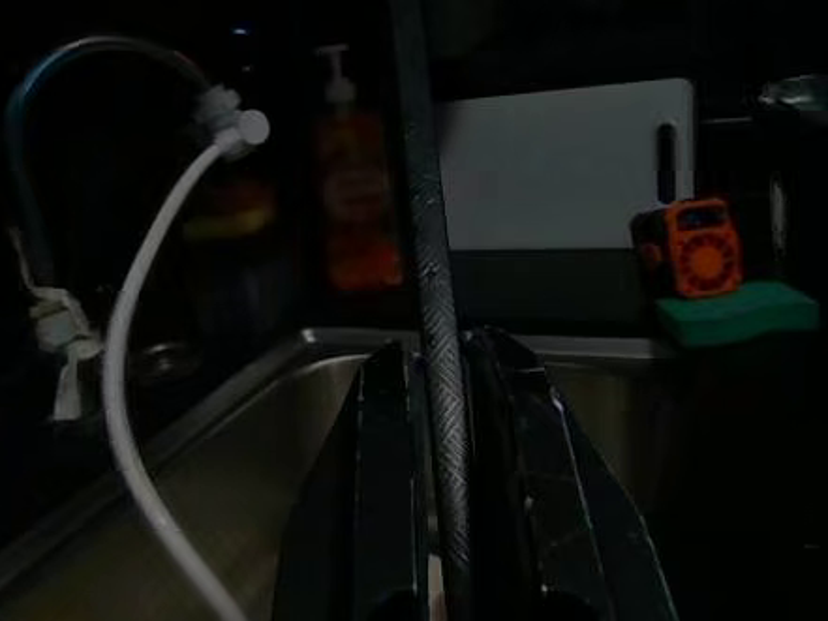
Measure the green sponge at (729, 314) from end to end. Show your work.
True span ≈ 11.8 cm
Edge pixels: (663, 325), (813, 301)
Span in the image = √((813 - 663)² + (325 - 301)²) = 152 px
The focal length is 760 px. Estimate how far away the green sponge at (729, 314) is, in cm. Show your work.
Depth = focal length · true span / span in the image = 760 · 11.8 / 152 = 59.0 cm
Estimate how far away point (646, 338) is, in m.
0.664
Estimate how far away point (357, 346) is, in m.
0.770
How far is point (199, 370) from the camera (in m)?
0.699
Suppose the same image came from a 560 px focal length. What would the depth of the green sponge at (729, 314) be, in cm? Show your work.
Depth = focal length · true span / span in the image = 560 · 11.8 / 152 = 43.5 cm
